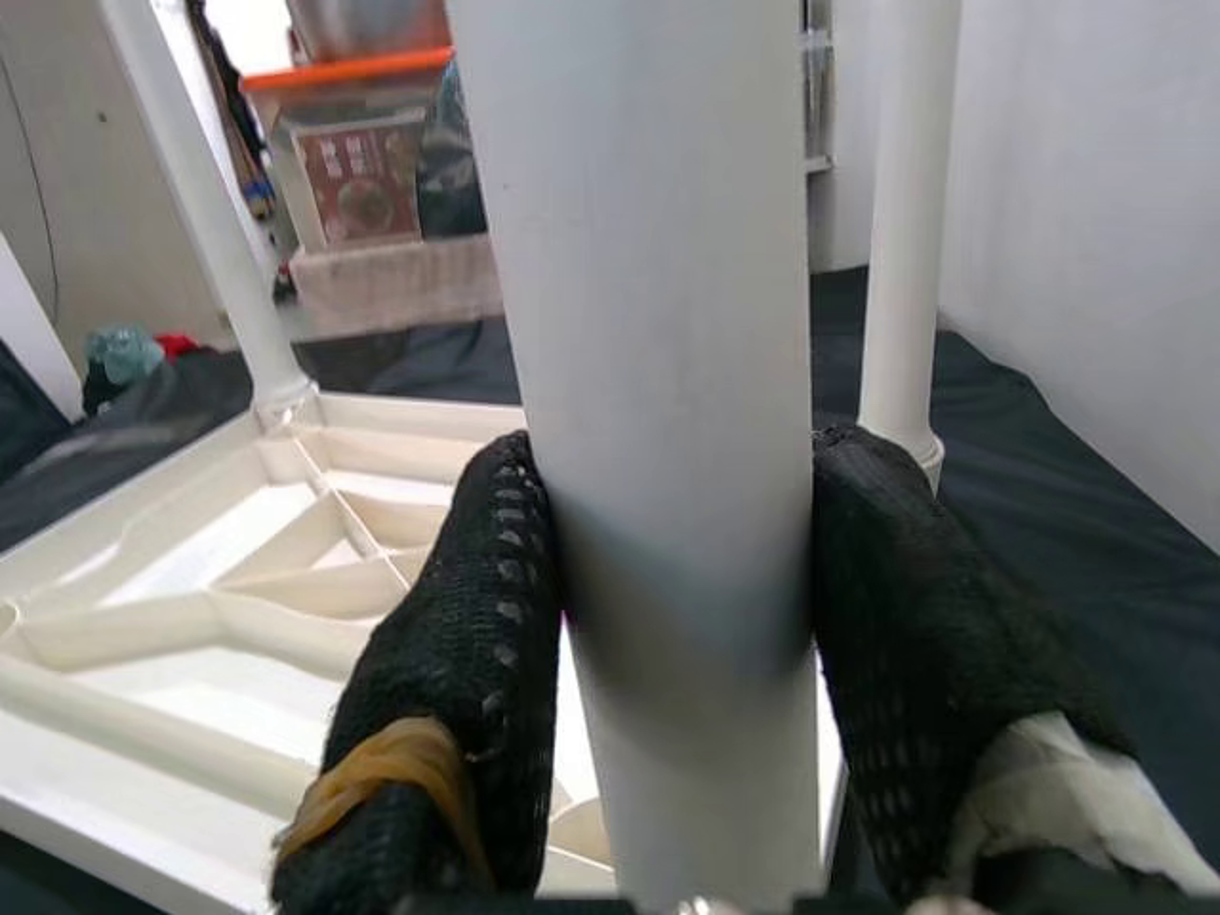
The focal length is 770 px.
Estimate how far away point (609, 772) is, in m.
0.098
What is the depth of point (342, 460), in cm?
56.4
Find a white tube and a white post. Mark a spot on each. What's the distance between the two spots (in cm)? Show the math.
White tube: at (239, 286), depth ≈ 55.3 cm
White post: at (637, 124), depth ≈ 6.5 cm
Offset across the image ≈ 28.5 cm
Depth offset = 55.3 − 6.5 = 48.8 cm
Total distance = √(offset across the image² + depth offset²) = √(28.5² + 48.8²) = 56.5 cm
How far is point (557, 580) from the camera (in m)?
0.083
